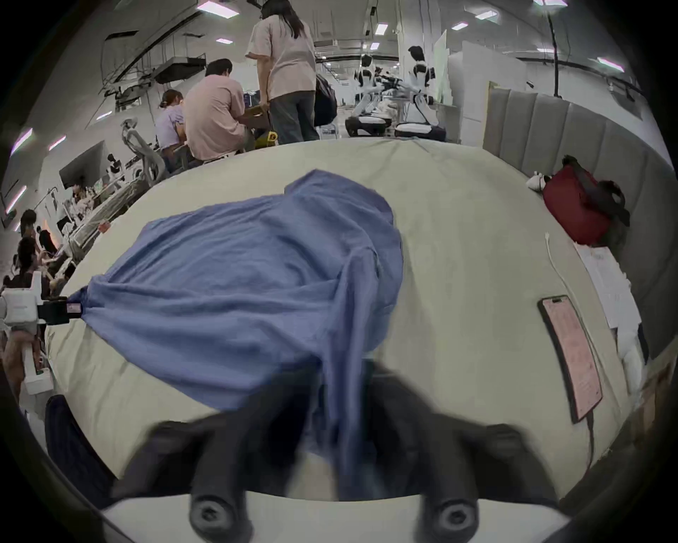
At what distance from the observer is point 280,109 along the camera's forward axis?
0.936 metres

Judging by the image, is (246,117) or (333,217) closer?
(333,217)

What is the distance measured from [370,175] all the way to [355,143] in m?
0.386

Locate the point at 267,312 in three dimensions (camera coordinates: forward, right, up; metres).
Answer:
(0.165, -0.062, -0.035)

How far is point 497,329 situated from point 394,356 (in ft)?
0.383

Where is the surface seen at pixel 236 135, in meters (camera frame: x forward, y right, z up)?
(1.066, -0.714, 0.948)

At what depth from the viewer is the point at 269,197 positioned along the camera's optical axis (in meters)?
0.357

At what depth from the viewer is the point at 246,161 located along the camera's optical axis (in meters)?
0.686

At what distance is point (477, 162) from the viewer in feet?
1.712

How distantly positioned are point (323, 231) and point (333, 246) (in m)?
0.028

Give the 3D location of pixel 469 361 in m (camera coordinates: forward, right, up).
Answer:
(0.145, 0.118, -0.081)

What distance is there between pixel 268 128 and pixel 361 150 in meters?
1.440

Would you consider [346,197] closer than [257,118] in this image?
Yes

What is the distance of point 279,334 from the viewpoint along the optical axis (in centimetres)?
14.8

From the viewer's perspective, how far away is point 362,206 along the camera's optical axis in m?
0.242

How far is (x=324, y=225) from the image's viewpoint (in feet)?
0.754

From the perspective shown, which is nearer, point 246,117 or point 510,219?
point 510,219

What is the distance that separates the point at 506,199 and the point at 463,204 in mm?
159

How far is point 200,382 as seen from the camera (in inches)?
4.95

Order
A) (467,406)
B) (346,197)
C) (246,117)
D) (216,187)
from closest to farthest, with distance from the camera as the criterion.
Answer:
(467,406), (346,197), (216,187), (246,117)

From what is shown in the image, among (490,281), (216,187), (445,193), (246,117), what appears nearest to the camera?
(490,281)

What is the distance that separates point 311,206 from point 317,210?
0.013 meters

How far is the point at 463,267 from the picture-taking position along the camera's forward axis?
21.8 cm
